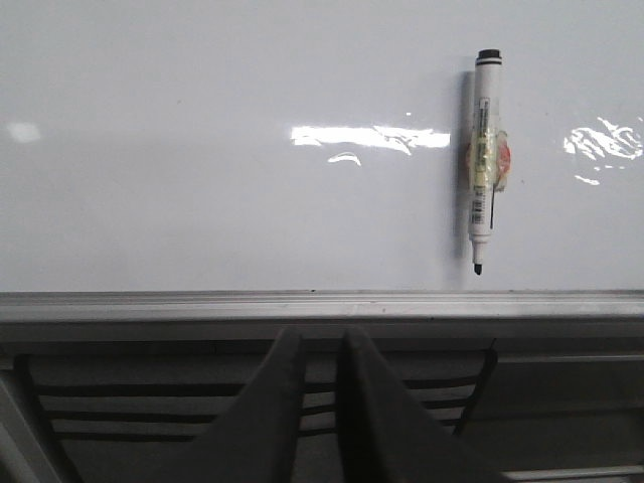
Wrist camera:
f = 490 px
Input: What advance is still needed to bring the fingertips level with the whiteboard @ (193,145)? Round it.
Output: 0.21m
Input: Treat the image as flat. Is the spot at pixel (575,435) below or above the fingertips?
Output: Below
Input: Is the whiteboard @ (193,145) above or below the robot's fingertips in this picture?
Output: Above
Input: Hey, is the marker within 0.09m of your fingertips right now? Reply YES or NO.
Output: NO
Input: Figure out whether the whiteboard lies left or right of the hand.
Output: Left
